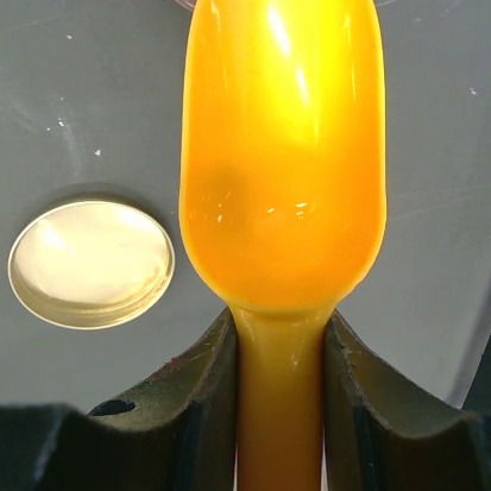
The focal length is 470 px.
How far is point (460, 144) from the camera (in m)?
0.334
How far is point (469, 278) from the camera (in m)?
0.425
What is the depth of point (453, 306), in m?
0.438
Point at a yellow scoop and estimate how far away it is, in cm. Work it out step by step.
Pixel: (284, 133)
Endpoints: (183, 240), (382, 240)
Apparent span = 382 − 183 = 199 px
Physical span ≈ 5.2 cm
Depth = focal length × physical span / apparent span = 470 × 5.2 / 199 = 12.3 cm
